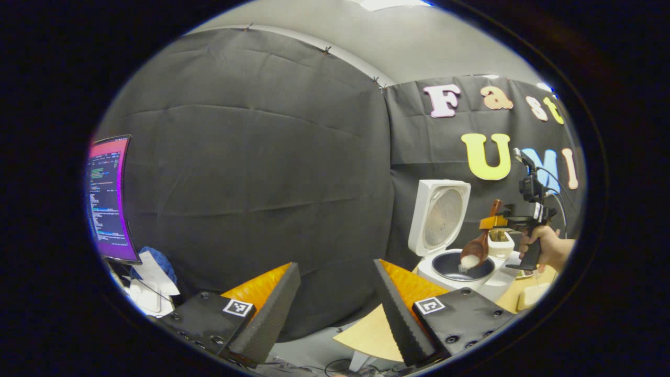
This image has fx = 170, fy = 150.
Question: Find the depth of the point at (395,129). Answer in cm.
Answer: 116.5 cm

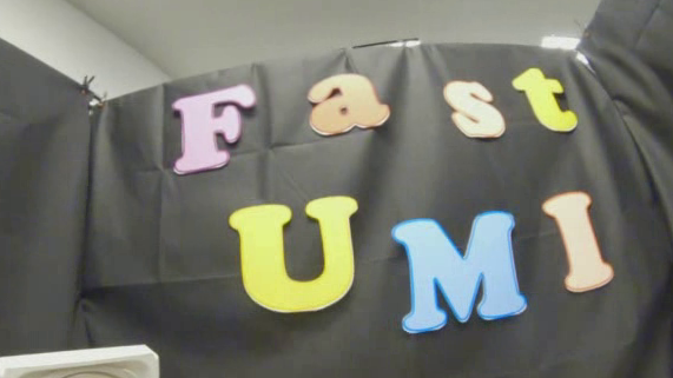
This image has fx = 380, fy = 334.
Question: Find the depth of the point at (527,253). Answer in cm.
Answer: 95.9 cm

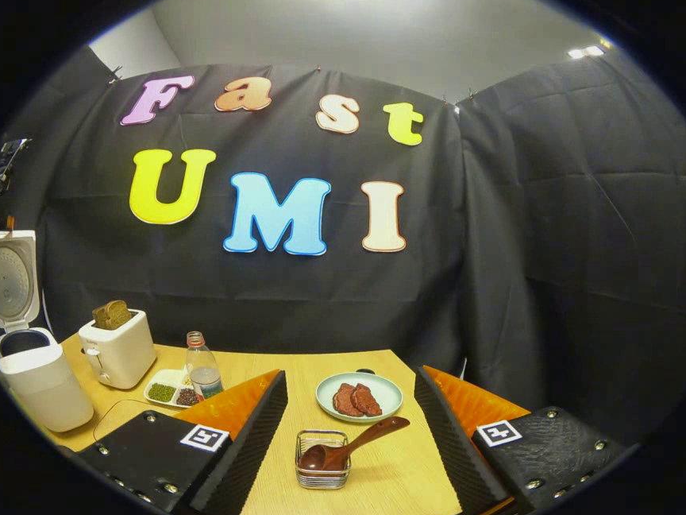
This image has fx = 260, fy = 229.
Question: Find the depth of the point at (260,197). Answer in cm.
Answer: 79.9 cm

